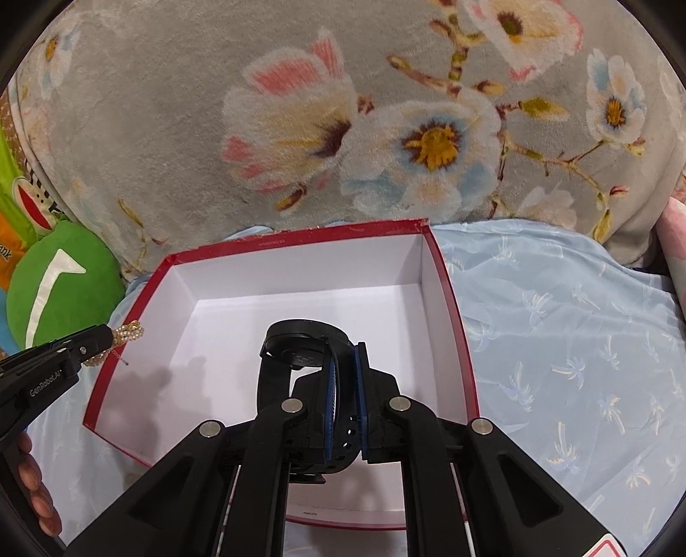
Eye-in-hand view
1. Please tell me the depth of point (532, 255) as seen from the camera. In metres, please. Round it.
0.29
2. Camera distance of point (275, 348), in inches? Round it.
5
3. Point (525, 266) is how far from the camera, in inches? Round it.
11
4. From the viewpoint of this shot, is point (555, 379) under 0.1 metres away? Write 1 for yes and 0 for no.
0
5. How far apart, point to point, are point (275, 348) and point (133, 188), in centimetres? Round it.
39
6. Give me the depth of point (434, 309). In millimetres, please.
230
